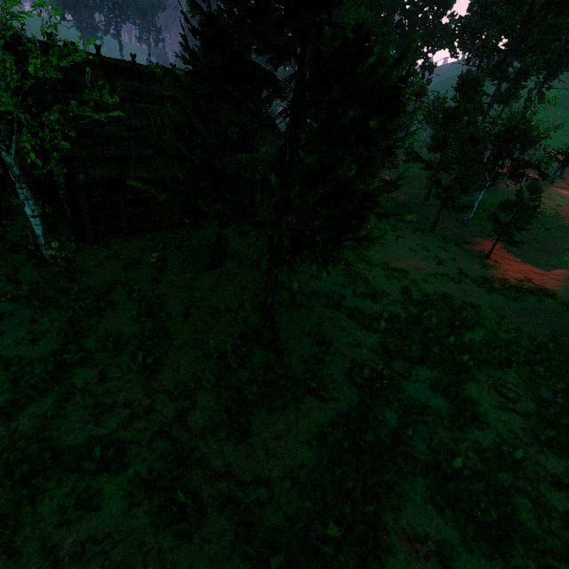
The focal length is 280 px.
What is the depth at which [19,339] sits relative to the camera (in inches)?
357

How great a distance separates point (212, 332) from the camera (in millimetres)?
10211

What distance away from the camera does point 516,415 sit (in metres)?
8.91

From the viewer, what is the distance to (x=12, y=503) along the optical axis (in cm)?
563

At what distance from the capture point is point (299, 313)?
1134 centimetres

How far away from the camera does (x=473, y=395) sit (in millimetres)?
9312

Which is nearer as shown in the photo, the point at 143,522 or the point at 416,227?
the point at 143,522

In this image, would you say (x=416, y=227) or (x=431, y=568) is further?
(x=416, y=227)

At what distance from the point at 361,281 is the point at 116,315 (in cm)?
1201

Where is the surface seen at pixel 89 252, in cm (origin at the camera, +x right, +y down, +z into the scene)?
(-935, -151, 1363)

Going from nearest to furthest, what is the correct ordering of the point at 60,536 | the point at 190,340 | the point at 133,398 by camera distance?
1. the point at 60,536
2. the point at 133,398
3. the point at 190,340

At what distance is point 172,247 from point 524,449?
16.1m

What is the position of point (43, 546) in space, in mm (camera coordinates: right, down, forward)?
(-4415, 4789, 5203)

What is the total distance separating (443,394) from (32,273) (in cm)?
1627

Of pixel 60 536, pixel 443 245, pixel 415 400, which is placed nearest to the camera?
pixel 60 536

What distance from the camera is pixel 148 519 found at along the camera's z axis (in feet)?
18.7

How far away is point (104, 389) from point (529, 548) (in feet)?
35.5

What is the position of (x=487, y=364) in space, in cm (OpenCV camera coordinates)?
(759, 300, 1062)

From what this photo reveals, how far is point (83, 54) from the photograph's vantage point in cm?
952

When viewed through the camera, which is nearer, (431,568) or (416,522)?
(431,568)

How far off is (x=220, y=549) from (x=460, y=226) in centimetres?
3366

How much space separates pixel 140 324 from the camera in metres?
10.2

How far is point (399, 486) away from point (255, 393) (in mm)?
4106
